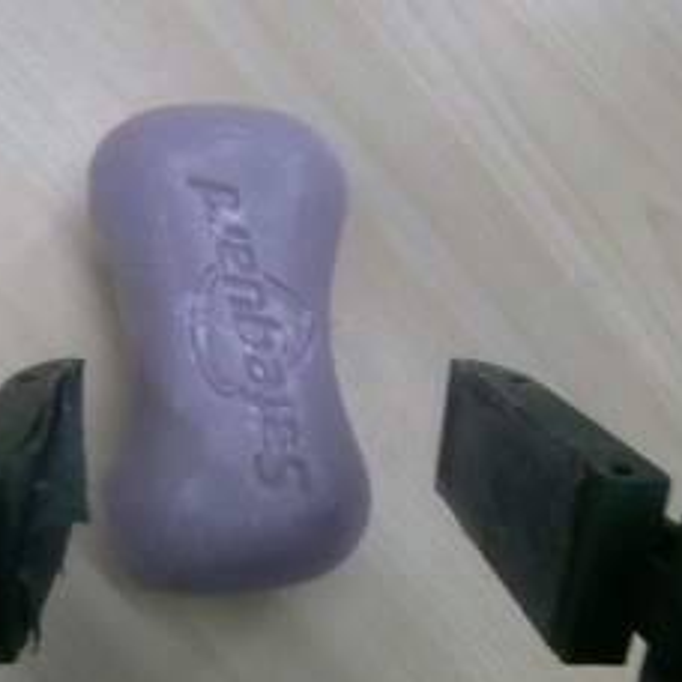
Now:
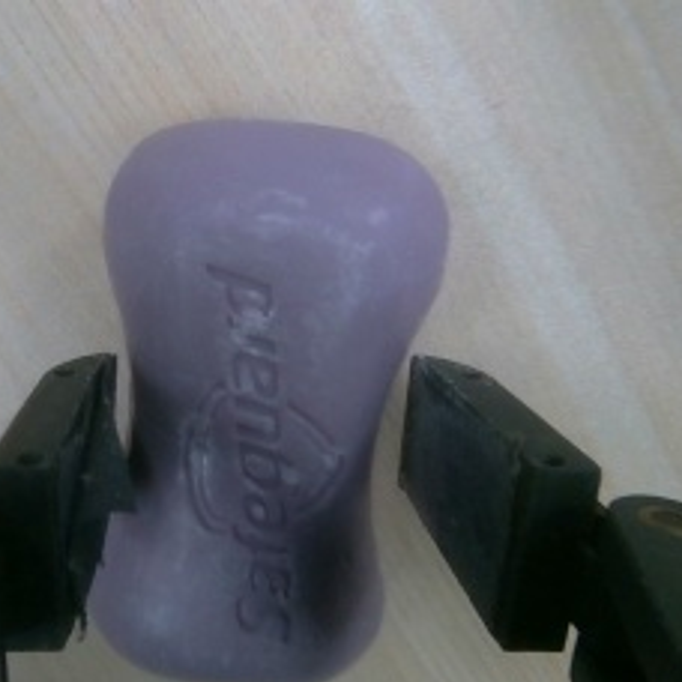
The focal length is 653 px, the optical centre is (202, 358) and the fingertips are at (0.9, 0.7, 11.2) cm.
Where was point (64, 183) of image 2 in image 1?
[36, 195]
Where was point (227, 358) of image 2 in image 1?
[213, 246]
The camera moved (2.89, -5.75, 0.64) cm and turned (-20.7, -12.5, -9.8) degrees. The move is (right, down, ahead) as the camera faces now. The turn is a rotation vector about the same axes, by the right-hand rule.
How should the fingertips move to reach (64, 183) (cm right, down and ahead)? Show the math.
Same point in image 1: (36, 195)
Lens distortion: small
Corrected for the turn = (36, 195) rotated by (20.7, 12.5, 9.8) degrees = (223, -103)
Parallax in y = -103 - 183 = -286 px
Pixels from centre = -103 - 358 = -461 px
Depth = (focal length * move down - pixels from centre * move ahead) / parallax = (653 * (-5.75) - (-461) * 0.64) / (-286) = (-3754.75 - (-295.04)) / (-286) = -3459.71 / (-286) = 12.1 cm
Right of the camera = (x - centre x) * depth / focal length = (64 - 202) * 12.1 / 653 = -2.6 cm
Down from the camera = (y - centre y) * depth / focal length = (183 - 358) * 12.1 / 653 = -3.2 cm
From the fingertips = (right, down, depth) - fingertips = (-2.6, -3.2, 12.1) - (0.9, 0.7, 11.2) = (-3.5, -3.9, 0.9) cm
Would closing now pinch that exact spot? no
